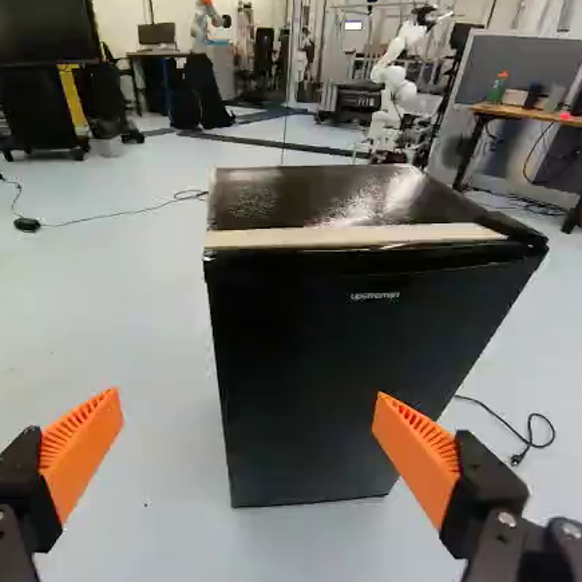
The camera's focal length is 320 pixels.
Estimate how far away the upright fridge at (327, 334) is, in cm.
51.8
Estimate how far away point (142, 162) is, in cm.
396.6
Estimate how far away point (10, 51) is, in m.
2.945
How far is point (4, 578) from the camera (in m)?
0.085
